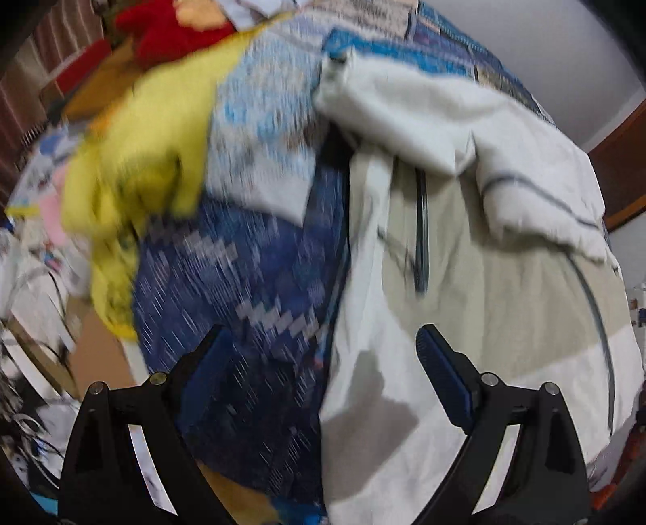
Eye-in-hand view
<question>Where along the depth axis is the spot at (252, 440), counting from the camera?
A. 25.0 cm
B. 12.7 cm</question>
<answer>B</answer>
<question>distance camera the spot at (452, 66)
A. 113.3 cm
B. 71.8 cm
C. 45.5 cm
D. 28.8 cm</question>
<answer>D</answer>
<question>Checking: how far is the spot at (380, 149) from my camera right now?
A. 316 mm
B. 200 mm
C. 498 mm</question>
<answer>B</answer>
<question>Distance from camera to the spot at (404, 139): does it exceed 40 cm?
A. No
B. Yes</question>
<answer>A</answer>
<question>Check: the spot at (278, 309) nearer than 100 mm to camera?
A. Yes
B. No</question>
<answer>B</answer>
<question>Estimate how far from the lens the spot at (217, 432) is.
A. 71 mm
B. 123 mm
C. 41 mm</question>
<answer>B</answer>
